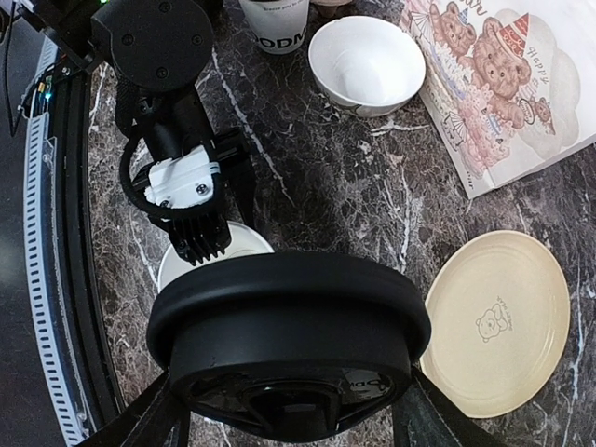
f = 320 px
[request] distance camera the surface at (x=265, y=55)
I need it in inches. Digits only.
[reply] 13.9
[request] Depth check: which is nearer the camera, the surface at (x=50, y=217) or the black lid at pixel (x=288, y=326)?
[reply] black lid at pixel (x=288, y=326)
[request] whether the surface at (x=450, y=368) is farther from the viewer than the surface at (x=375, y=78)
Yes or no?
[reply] no
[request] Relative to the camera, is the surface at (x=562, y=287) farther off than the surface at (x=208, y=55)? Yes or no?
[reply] yes
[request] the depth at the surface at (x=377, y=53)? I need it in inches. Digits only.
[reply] 12.2
